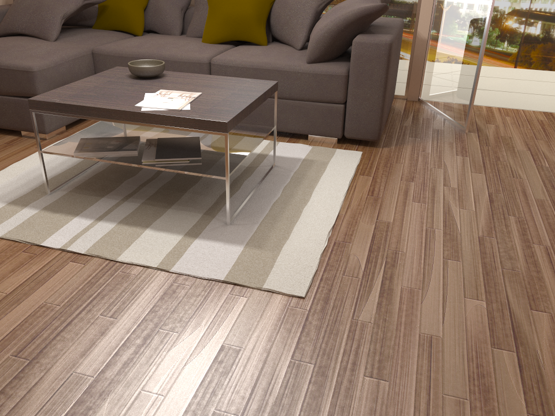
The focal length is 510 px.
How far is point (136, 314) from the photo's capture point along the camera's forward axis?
6.56 feet

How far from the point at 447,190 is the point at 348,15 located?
53.0 inches

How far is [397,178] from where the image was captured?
3.25 meters

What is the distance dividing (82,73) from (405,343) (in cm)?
321

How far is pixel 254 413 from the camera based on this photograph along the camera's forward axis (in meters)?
1.60

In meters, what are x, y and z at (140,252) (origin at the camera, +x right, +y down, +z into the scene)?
(-0.64, 0.21, 2.39)

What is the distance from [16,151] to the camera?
3501 millimetres

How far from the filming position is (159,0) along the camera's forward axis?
15.0 ft

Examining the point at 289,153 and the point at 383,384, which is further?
the point at 289,153

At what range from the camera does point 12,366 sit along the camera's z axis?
174 cm

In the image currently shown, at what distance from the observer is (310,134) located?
3.78 m

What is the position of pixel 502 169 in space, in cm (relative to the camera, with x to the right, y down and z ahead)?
(150, -26, 343)

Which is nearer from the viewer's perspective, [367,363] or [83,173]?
[367,363]

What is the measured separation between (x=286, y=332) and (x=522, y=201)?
1.83 m

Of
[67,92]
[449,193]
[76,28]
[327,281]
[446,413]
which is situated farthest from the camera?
[76,28]

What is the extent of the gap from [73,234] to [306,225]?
1166 mm

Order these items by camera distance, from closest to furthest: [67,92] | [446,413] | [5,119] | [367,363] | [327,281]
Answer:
[446,413] < [367,363] < [327,281] < [67,92] < [5,119]

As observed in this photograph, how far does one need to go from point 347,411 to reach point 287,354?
1.01 ft

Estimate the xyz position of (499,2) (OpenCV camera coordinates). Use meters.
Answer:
(3.40, -3.15, 7.92)

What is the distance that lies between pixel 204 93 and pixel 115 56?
59.0 inches

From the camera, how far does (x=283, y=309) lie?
6.75 ft

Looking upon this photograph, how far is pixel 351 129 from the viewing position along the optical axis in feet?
12.1

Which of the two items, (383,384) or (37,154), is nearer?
(383,384)
